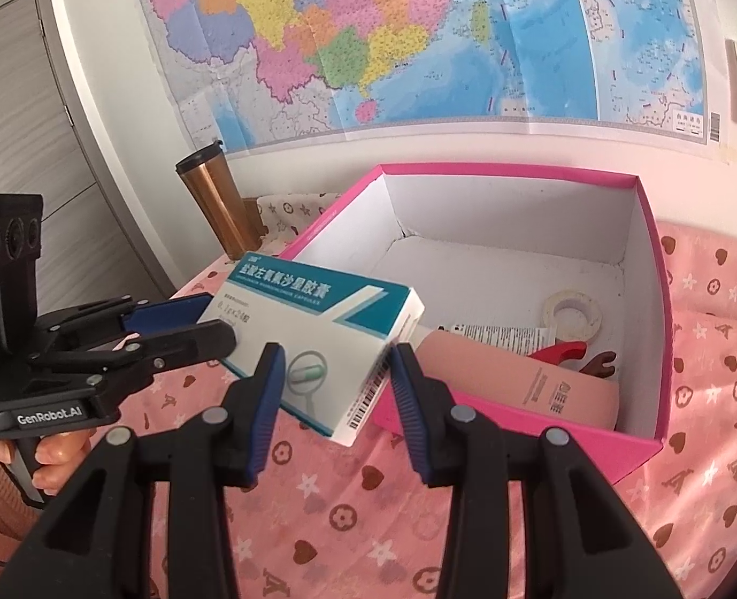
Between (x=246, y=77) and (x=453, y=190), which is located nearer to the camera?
(x=453, y=190)

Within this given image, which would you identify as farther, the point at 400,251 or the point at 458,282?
the point at 400,251

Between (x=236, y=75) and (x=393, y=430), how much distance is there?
554mm

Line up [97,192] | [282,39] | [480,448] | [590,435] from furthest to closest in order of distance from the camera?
[97,192] → [282,39] → [590,435] → [480,448]

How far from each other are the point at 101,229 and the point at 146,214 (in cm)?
22.1

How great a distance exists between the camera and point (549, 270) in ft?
1.010

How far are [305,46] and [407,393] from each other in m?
0.433

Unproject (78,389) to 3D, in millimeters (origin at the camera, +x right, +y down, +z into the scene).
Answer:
(-101, 36, 80)

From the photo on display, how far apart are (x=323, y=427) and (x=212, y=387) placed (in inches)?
10.30

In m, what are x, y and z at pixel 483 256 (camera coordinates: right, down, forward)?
(0.131, -0.046, 0.353)

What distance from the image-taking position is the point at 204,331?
5.35 inches

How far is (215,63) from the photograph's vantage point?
0.417 m

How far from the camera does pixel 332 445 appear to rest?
0.803 ft

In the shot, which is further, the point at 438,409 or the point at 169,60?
the point at 169,60

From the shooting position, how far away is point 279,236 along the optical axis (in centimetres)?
54.9

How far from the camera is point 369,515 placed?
0.195 m

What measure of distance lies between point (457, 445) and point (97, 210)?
150.3cm

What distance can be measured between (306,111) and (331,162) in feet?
0.280

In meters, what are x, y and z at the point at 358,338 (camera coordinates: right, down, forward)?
(-0.004, 0.015, 0.124)

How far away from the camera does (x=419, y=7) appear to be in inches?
9.11

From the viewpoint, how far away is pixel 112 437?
5.8 centimetres

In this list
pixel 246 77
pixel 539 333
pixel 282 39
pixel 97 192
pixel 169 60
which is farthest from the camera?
pixel 97 192

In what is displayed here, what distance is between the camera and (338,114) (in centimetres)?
38.5
